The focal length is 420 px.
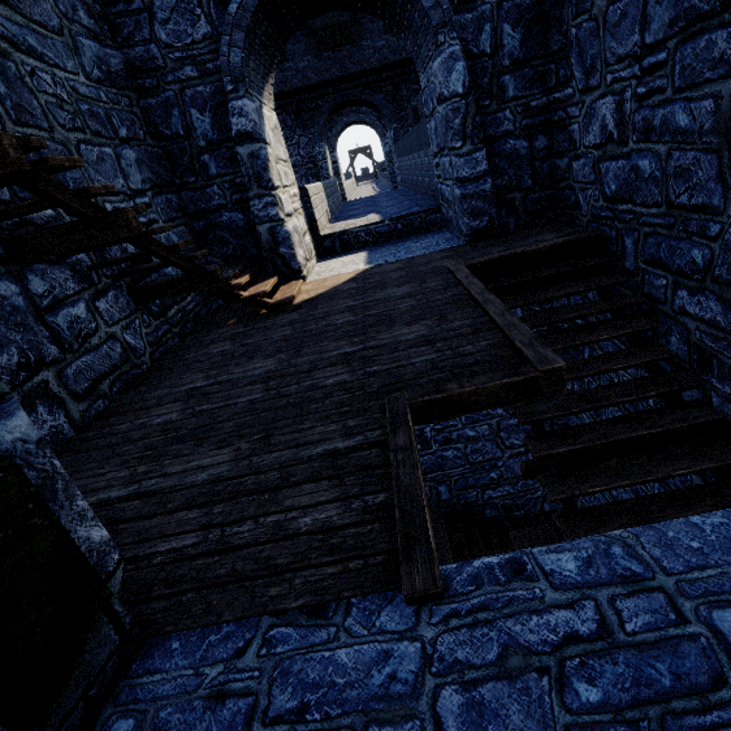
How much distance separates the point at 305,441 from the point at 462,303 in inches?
95.2

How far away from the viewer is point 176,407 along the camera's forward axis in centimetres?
376

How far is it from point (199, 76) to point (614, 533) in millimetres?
7339

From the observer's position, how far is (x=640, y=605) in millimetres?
1382

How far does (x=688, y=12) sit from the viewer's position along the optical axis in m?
3.37

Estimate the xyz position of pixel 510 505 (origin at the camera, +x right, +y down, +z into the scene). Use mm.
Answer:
(3331, 3181, 9481)

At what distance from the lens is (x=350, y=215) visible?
467 inches

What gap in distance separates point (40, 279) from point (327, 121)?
16.4 m

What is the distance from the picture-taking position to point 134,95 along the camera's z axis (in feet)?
19.4

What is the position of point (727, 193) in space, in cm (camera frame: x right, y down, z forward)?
(312, -149, 342)

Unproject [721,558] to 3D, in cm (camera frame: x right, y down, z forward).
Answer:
(126, 68, 144)

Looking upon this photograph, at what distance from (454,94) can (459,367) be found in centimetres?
480

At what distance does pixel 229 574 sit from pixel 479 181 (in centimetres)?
629

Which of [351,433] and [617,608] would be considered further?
[351,433]

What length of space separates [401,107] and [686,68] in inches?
587

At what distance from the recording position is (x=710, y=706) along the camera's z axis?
1.11 m

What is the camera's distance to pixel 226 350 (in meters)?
4.87

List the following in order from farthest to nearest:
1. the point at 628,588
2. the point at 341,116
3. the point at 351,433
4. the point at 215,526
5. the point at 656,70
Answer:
the point at 341,116 > the point at 656,70 > the point at 351,433 > the point at 215,526 > the point at 628,588

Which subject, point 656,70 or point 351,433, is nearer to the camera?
point 351,433

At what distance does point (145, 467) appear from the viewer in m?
2.97

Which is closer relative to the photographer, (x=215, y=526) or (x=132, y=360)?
(x=215, y=526)

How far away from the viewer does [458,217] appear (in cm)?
699

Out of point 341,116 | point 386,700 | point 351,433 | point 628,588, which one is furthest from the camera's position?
point 341,116
